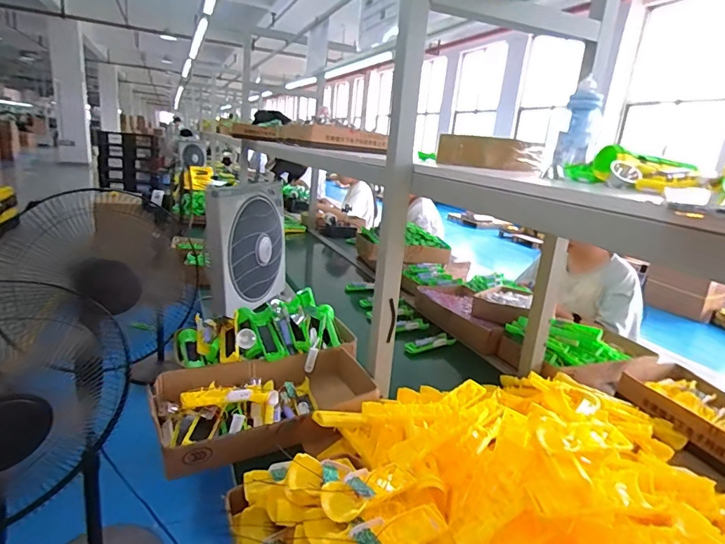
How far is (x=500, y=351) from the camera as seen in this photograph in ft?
4.22

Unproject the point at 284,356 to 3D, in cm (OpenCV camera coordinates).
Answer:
(-18.0, 19.4, 101.8)

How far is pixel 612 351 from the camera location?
1.18 metres

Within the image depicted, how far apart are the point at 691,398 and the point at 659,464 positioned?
1.014 ft

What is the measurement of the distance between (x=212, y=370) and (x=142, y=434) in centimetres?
59.0

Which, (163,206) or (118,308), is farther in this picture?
(163,206)

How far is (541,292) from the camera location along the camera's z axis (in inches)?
42.08

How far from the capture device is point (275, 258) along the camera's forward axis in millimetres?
1428

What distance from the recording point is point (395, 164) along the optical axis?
2.724 feet

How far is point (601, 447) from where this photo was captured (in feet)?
1.96

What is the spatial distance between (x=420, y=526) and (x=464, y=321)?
2.789 ft

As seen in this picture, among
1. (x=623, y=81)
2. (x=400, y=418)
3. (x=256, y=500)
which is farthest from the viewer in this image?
(x=623, y=81)

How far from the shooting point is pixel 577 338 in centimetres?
117.3

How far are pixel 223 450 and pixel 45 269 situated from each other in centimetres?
65.4

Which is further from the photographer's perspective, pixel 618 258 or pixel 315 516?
pixel 618 258

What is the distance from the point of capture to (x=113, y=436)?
1292 mm

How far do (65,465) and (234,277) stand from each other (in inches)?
23.25

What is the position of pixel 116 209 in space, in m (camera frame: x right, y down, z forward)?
(-1.188, -0.304, 2.149)

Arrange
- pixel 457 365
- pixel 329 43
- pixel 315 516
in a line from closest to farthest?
pixel 315 516 → pixel 457 365 → pixel 329 43

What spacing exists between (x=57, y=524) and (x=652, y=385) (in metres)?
1.64

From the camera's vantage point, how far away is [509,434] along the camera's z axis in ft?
2.26

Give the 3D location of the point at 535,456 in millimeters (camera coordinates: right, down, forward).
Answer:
(238, 253, 610)
